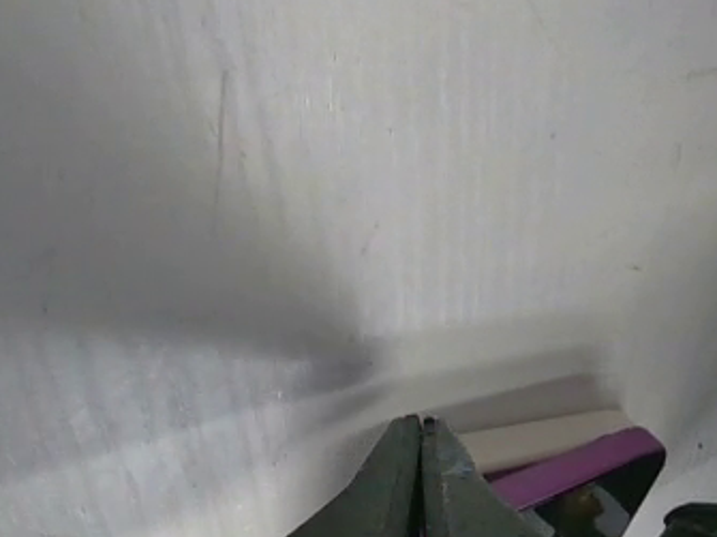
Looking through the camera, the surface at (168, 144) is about 0.11 meters away.
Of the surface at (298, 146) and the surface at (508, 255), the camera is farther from the surface at (508, 255).
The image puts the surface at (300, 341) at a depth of 0.14 meters.
